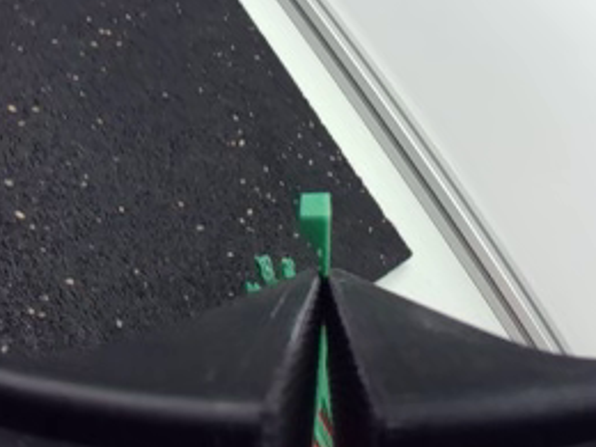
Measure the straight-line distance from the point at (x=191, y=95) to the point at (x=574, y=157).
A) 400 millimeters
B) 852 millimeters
A
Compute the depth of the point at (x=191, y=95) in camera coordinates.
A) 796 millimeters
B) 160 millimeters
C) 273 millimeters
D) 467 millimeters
D
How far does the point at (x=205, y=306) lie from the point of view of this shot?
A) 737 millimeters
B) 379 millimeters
B
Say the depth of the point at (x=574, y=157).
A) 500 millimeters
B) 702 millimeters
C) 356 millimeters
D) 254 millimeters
A
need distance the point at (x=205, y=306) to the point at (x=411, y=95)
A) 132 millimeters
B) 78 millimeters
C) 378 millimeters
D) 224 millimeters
C
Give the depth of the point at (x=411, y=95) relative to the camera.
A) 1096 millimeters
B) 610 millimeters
B
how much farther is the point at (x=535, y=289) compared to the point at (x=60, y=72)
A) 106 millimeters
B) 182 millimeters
B
